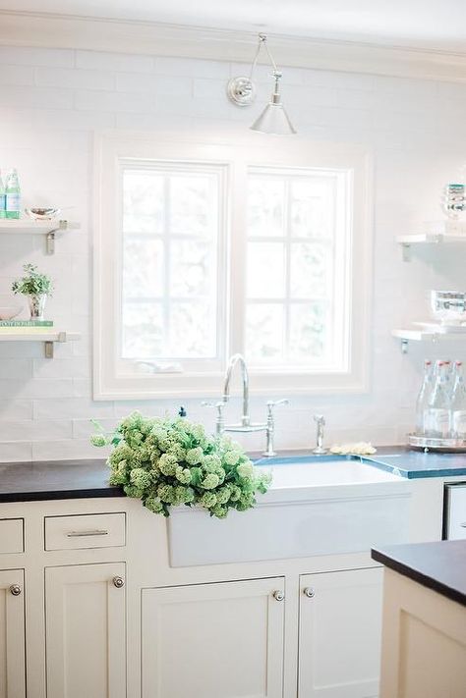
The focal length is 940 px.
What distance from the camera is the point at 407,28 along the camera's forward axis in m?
3.55

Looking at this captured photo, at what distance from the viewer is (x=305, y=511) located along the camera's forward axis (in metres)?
3.22

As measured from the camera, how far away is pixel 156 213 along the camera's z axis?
3.77 metres

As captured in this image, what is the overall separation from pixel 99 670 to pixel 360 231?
2.01m

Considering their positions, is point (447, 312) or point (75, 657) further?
point (447, 312)

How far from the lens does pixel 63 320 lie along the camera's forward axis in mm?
3580

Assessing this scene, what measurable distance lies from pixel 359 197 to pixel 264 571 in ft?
5.30

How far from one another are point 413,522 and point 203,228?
143cm

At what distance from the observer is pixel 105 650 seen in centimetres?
305

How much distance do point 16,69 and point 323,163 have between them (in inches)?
49.7

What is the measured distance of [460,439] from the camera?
3.86 meters

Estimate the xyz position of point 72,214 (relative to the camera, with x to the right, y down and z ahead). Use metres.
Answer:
(-0.61, -0.51, 3.56)

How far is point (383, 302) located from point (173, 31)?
4.58 feet

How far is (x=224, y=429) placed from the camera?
3.61 m

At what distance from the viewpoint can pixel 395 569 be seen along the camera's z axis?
2154 millimetres

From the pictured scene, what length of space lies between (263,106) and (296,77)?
0.19 meters

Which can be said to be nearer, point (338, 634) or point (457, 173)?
point (338, 634)

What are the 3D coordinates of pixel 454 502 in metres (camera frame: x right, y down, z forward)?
(0.81, 0.56, 3.43)

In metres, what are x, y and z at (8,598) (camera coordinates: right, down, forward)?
(-0.71, 0.79, 2.97)

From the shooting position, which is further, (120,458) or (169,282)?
(169,282)

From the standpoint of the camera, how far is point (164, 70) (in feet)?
11.9
